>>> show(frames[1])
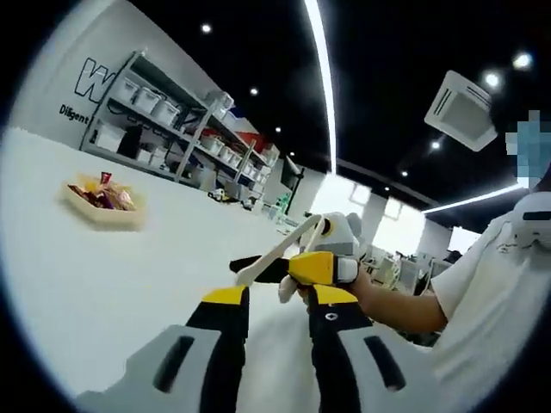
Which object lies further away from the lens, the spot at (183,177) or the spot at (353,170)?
The spot at (353,170)

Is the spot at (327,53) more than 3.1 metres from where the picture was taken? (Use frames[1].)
No

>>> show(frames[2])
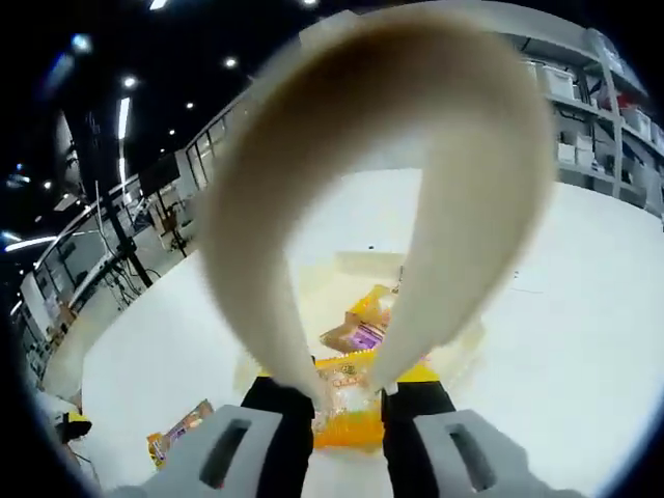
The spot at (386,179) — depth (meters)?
0.7 metres

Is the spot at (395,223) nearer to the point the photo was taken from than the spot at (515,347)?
No

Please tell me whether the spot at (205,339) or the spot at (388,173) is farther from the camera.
The spot at (388,173)

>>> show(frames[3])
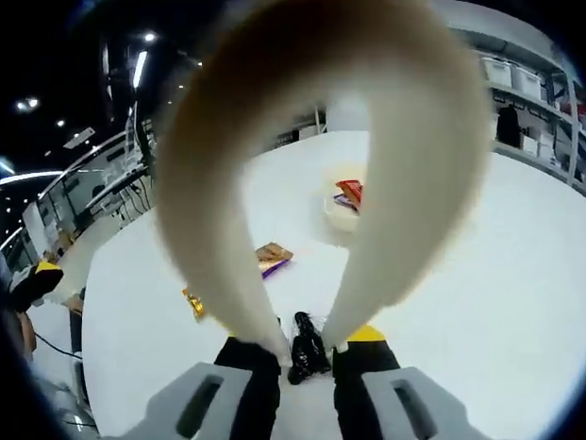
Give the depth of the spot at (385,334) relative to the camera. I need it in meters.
0.1 metres

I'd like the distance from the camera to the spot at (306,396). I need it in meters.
0.1 metres

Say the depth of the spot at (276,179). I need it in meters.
0.4 metres

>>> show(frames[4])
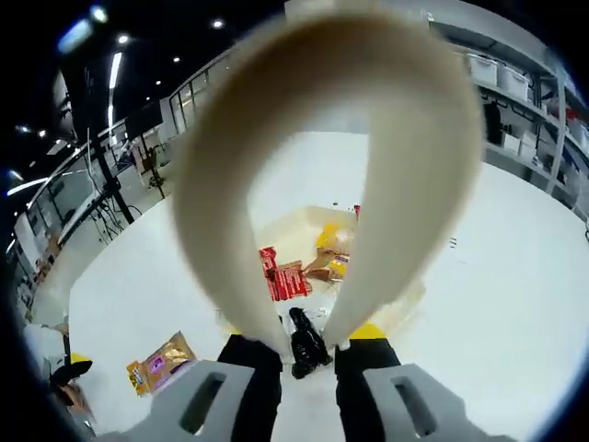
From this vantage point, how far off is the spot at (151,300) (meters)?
0.2 metres

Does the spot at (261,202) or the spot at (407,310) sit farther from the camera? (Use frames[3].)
The spot at (261,202)

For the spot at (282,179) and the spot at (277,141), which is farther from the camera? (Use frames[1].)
The spot at (277,141)

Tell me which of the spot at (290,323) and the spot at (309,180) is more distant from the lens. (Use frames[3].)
The spot at (309,180)

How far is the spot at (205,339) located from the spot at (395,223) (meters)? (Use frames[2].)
0.4 metres

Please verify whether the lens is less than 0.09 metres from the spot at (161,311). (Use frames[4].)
No

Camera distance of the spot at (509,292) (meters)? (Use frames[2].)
0.2 metres

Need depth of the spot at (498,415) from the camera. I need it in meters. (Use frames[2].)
0.1 metres

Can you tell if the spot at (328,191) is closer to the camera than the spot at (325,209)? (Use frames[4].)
No

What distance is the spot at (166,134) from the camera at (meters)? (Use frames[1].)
2.2 metres

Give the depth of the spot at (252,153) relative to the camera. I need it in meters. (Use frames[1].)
4.0 metres

